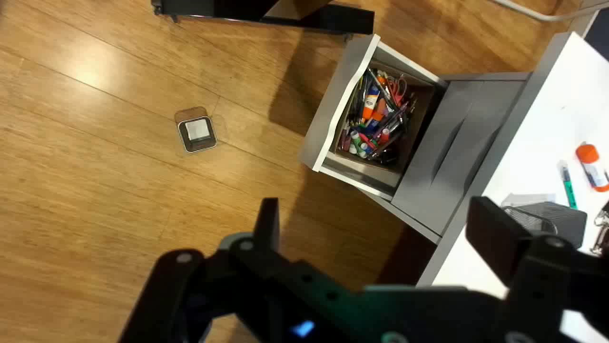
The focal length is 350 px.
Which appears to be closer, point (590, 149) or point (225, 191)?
point (590, 149)

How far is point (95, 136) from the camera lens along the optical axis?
108.4cm

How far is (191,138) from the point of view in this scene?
1.13m

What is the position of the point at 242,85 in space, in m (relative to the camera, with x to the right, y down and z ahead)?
(-0.215, -0.295, 1.173)

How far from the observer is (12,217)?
3.530 feet

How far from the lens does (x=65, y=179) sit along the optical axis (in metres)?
1.09

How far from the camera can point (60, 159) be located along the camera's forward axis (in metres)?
1.07

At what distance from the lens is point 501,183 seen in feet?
1.99

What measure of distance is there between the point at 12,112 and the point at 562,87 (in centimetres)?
135.0

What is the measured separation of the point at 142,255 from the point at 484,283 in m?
1.06

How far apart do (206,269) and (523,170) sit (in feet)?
2.12

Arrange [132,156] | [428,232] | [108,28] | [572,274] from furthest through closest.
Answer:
1. [132,156]
2. [108,28]
3. [428,232]
4. [572,274]

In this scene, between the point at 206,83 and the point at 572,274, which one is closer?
the point at 572,274

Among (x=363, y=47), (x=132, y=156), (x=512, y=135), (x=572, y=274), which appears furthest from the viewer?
(x=132, y=156)

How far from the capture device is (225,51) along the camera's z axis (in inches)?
44.56

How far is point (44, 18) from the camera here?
0.98m

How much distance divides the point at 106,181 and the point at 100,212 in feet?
0.36

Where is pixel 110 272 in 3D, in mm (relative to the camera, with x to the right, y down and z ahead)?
(-670, 337, 1197)

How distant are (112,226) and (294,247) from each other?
646 millimetres

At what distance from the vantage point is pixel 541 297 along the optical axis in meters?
0.08

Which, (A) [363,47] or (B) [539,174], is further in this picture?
(A) [363,47]

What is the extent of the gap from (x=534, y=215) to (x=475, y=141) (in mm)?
175

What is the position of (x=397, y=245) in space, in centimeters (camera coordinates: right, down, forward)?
(39.3, 30.7, 150.5)
